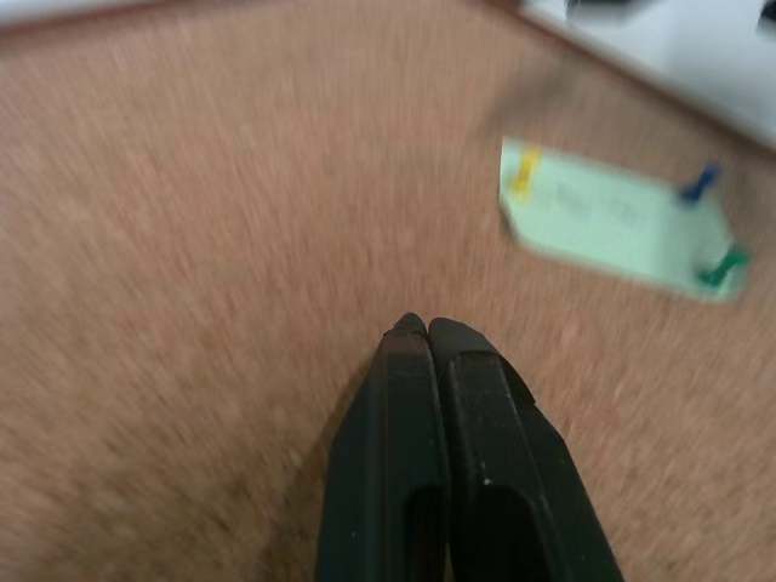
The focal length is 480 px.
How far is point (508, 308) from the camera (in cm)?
12.1
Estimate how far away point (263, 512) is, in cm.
8.3
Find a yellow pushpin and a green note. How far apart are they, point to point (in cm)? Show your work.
Yellow pushpin: pixel (521, 181), depth ≈ 15.4 cm
Green note: pixel (594, 215), depth ≈ 15.0 cm
Offset across the image ≈ 2.5 cm
Depth offset = 15.4 − 15.0 = 0.4 cm
Distance = √(offset across the image² + depth offset²) = √(2.5² + 0.4²) = 2.5 cm
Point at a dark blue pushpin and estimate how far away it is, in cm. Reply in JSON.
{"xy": [691, 194], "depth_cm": 16.1}
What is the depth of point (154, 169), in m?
0.129
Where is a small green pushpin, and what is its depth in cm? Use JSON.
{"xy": [736, 257], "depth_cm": 13.3}
